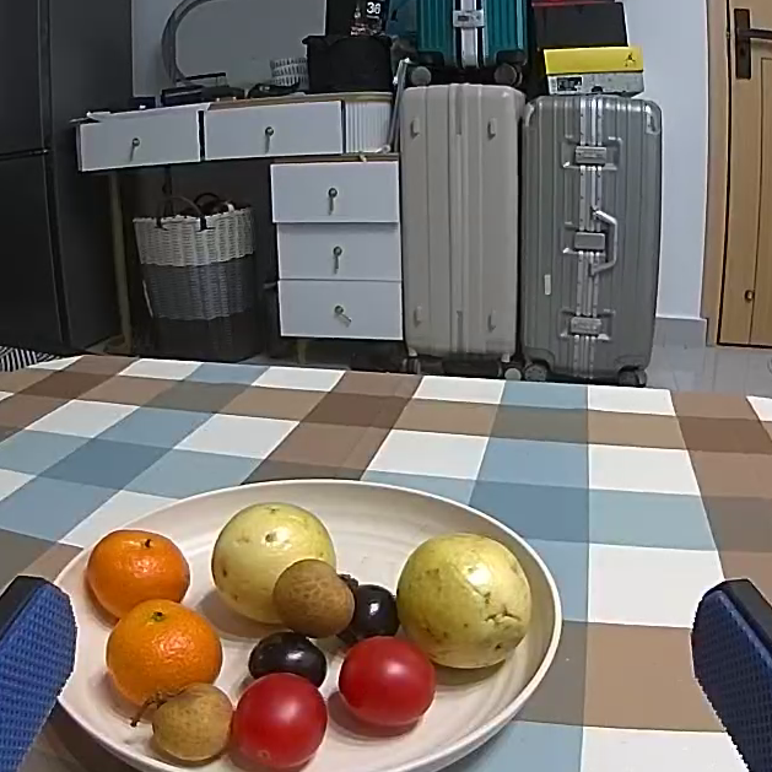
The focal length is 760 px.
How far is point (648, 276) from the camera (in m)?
1.870
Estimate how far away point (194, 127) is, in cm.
203.7
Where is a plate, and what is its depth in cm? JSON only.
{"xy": [372, 522], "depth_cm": 35.8}
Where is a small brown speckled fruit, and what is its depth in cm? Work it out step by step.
Location: (311, 599)
Edges: (284, 571), (342, 629)
Span in pixels = sqrt((342 - 284)**2 + (629 - 571)**2) = 82 px
Physical span ~ 2.9 cm
Depth = focal length * physical span / span in pixels = 760 * 2.9 / 82 = 26.9 cm
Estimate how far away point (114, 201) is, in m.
2.311
